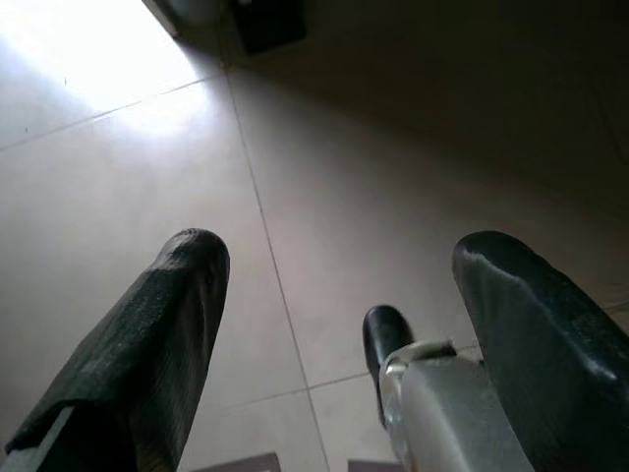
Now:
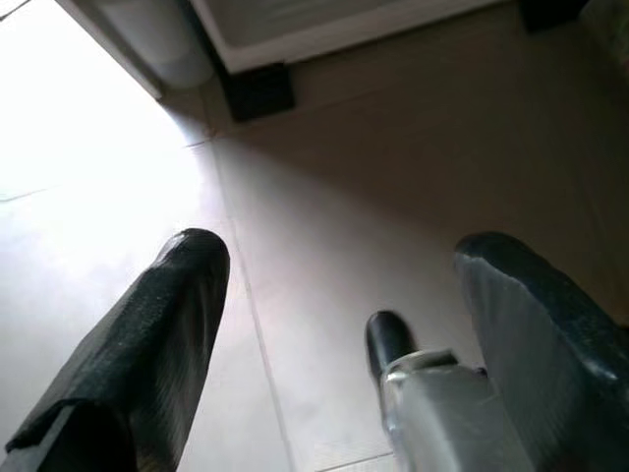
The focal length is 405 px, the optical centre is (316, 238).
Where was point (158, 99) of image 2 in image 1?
[174, 37]
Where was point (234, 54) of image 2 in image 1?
out of view
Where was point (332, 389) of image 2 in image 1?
[345, 305]
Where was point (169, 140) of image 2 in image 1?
[183, 73]
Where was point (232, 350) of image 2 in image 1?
[246, 270]
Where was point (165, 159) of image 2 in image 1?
[180, 91]
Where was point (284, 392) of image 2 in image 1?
[298, 309]
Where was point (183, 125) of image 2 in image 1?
[197, 60]
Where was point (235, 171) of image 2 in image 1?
[248, 101]
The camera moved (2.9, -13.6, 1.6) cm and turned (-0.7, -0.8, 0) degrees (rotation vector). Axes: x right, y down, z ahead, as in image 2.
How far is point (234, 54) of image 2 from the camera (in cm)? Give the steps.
In image 1: out of view, so can't triangulate
Depth by eye: about 62.5 cm
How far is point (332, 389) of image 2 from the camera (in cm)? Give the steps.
In image 1: (345, 305)
Lens distortion: small
Corrected for the turn = (345, 305) rotated by (0.7, 0.8, 0) degrees = (351, 300)
Disparity in y = 300 - 389 = -89 px
Pixels from centre = 300 - 238 = 62 px
Depth = (focal length * move down - pixels from centre * move ahead) / disparity = (405 * (-13.6) - 62 * 1.6) / (-89) = (-5508 - 99.2) / (-89) = -5607.2 / (-89) = 63.0 cm
